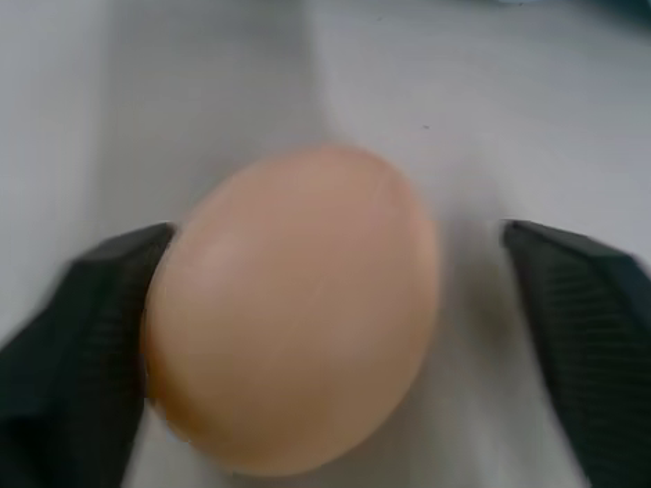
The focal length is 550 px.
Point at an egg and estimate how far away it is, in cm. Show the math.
Location: (291, 301)
Edges: (200, 449), (391, 167)
Apparent span = √((391 - 200)² + (449 - 167)²) = 341 px
True span ≈ 5.0 cm
Depth = focal length · true span / apparent span = 550 · 5.0 / 341 = 8.1 cm
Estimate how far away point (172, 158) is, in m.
0.124
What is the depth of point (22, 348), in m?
0.062
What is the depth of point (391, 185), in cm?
8.4
